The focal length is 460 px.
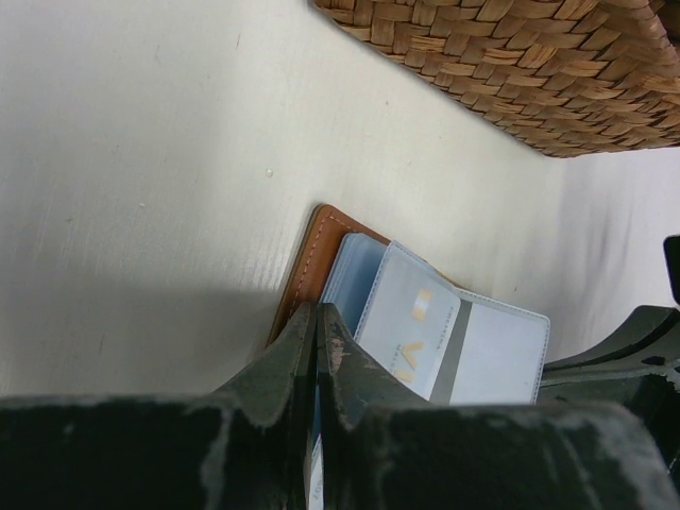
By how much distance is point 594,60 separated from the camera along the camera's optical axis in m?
0.146

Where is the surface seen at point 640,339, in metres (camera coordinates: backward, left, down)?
(-0.226, -0.144, 0.041)

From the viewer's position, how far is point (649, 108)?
0.575 feet

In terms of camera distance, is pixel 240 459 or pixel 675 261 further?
pixel 675 261

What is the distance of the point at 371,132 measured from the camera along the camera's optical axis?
168 mm

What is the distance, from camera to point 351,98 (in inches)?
6.31

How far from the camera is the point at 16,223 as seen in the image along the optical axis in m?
0.097

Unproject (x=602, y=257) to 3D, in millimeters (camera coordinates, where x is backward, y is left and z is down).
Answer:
(-329, -185, 2)

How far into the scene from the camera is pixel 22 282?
99 mm

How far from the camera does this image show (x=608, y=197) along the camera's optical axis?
329 millimetres

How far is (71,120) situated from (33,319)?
46 millimetres

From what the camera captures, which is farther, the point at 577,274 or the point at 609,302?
the point at 609,302

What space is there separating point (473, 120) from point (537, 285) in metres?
0.108

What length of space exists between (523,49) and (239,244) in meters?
0.108

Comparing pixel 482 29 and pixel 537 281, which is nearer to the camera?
pixel 482 29

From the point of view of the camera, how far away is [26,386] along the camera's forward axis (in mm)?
101

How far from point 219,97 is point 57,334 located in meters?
0.074

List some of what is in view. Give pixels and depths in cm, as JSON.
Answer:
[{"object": "card holder", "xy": [309, 250], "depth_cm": 15.0}]
